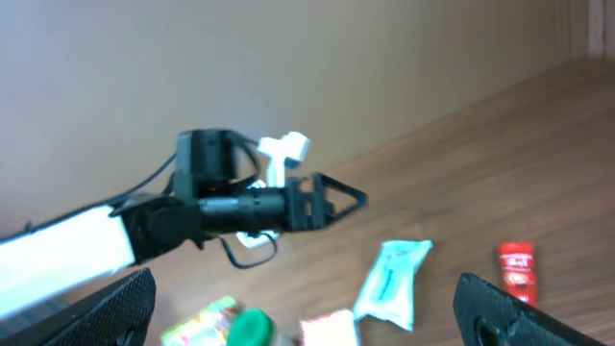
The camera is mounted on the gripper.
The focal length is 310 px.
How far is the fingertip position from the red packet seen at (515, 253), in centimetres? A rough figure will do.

40 centimetres

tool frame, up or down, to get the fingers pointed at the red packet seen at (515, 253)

down

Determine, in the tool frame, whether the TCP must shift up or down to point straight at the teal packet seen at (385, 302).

down

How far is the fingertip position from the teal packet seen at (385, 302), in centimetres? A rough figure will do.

35 centimetres

